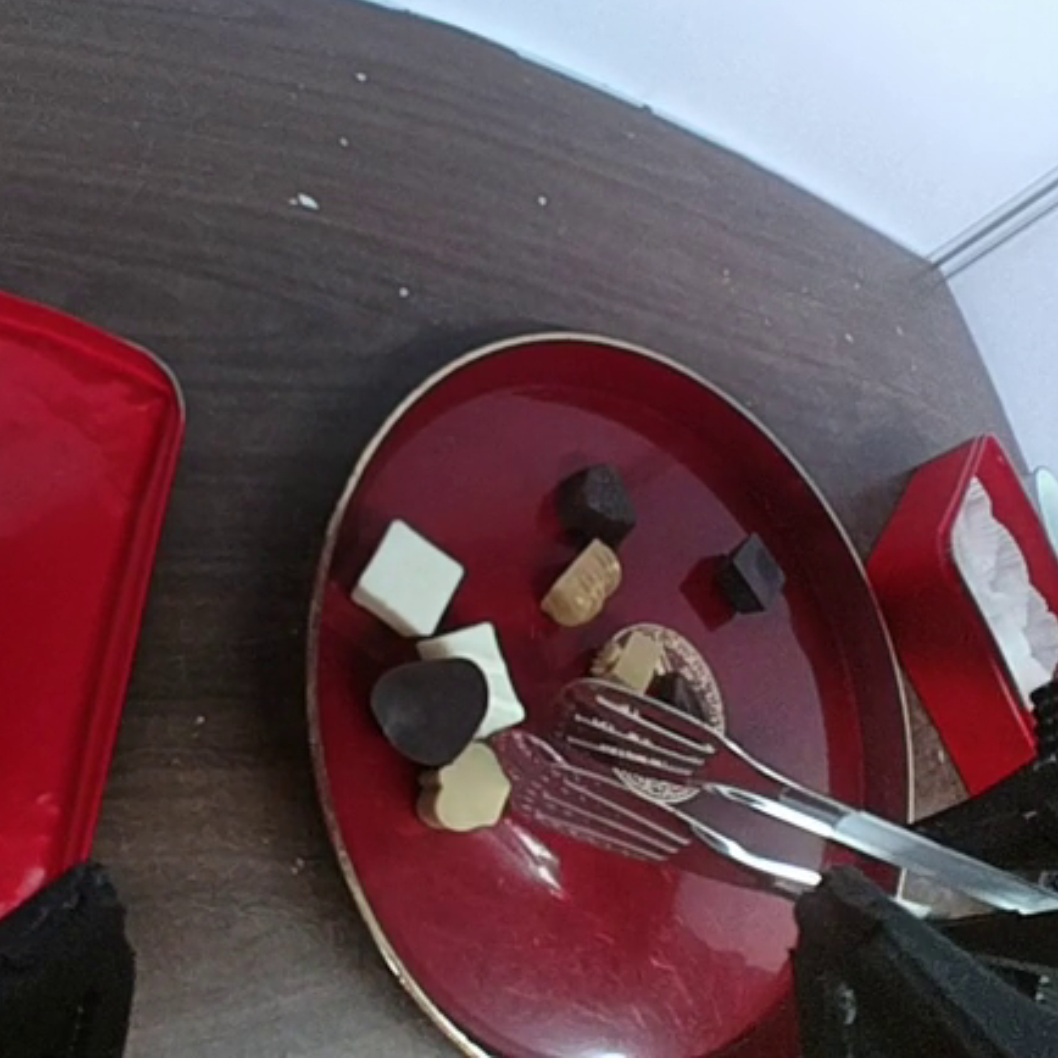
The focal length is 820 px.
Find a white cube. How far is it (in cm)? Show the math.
Position in the image: (410, 581)
Opposite edges: (372, 561), (446, 603)
Span in pixels = √((446 − 372)² + (603 − 561)²) = 85 px
True span ≈ 2.6 cm
Depth = focal length × true span ÷ span in pixels = 820 × 2.6 ÷ 85 = 25.1 cm
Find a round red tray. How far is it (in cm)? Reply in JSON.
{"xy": [544, 947], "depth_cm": 23.7}
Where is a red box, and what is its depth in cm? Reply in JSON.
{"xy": [947, 644], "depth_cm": 38.8}
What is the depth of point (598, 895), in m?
0.254
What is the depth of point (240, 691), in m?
0.226
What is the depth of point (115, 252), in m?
0.260
